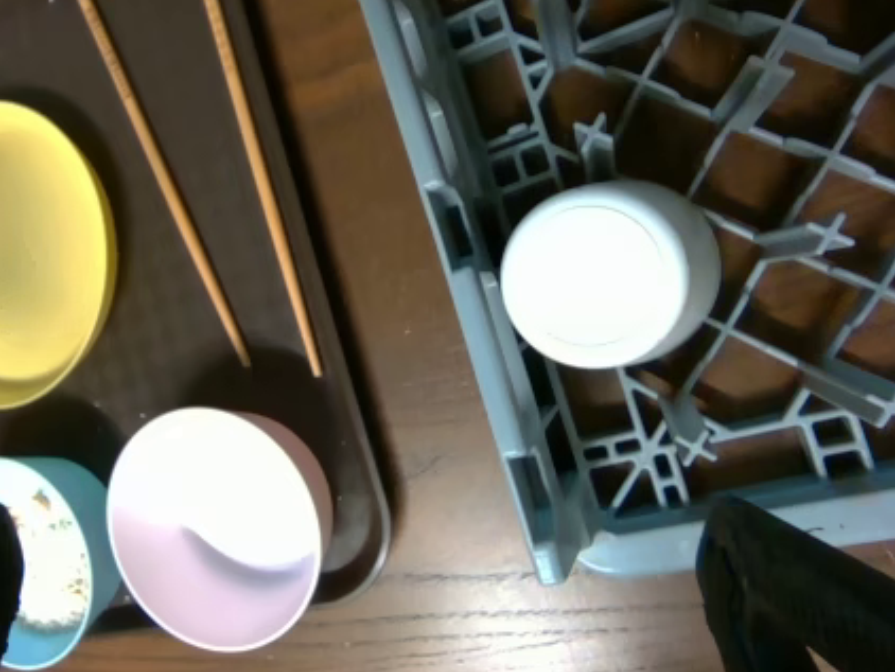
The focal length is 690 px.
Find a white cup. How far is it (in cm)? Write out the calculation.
Pixel: (609, 280)
Edge pixels: (599, 186), (621, 364)
Size in the image = sqrt((621 - 599)^2 + (364 - 186)^2) = 179 px
Actual size ≈ 5.6 cm
Depth = focal length * actual size / size in the image = 690 * 5.6 / 179 = 21.6 cm
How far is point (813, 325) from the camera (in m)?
0.277
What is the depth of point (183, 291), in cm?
38.6
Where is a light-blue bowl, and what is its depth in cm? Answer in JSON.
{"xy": [1, 480], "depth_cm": 41.5}
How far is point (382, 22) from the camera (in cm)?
23.8
